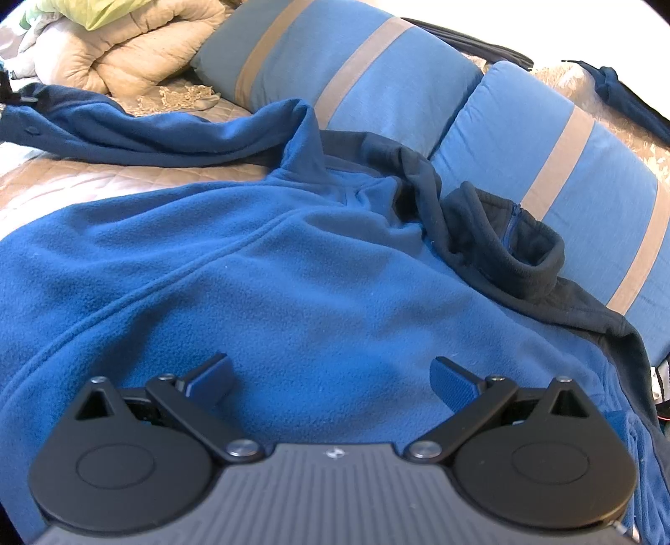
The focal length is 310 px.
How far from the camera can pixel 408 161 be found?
0.391 meters

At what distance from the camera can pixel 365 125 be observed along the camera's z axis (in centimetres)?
48.2

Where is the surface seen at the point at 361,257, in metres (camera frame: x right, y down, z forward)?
(0.022, -0.022, 0.246)

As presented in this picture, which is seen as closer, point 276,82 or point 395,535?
point 395,535

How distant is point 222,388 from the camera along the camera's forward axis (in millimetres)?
113

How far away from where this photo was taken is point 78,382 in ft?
0.336

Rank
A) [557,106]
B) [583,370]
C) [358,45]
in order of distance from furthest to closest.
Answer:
[358,45] → [557,106] → [583,370]

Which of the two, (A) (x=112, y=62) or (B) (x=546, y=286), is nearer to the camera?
(B) (x=546, y=286)

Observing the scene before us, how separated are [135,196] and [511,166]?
491mm

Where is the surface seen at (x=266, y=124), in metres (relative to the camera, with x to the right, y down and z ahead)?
(-0.079, -0.190, 0.331)

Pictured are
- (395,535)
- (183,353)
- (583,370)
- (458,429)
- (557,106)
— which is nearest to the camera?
(395,535)

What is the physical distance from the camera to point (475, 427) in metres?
0.065

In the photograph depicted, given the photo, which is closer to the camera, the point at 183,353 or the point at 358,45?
the point at 183,353

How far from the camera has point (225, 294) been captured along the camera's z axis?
6.93 inches

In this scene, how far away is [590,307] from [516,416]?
0.381m

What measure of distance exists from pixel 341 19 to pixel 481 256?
0.535 m

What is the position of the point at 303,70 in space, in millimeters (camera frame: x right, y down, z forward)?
(-57, -411, 497)

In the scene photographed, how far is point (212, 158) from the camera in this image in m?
0.325

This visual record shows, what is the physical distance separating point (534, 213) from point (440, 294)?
0.292 meters

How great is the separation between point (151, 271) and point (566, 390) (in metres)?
0.205

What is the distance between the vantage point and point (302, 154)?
0.333 meters

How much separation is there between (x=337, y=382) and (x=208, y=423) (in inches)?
4.24

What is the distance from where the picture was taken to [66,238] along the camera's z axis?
0.151m
